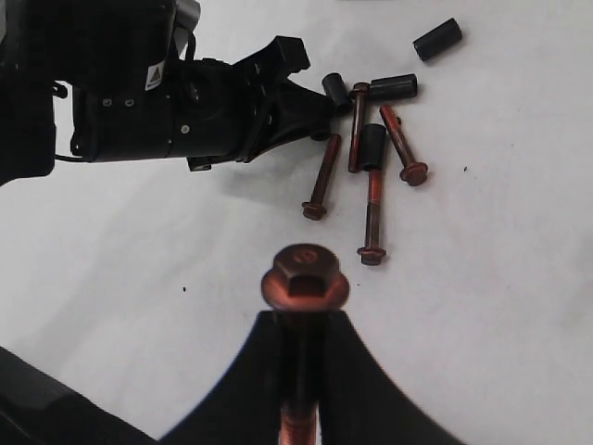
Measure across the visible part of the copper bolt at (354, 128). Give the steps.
Real size ≈ 7.2 cm
Opposite edges: (349, 171), (361, 82)
Size in pixels = √((361 − 349)² + (171 − 82)²) = 90 px
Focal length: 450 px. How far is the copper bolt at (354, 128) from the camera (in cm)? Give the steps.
Distance = focal length × real size ÷ size in pixels = 450 × 7.2 ÷ 90 = 36.0 cm
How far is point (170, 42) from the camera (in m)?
0.240
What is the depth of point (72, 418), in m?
0.415
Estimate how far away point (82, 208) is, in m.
0.504
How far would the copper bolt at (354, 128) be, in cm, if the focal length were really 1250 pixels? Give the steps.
Distance = focal length × real size ÷ size in pixels = 1250 × 7.2 ÷ 90 = 100.0 cm
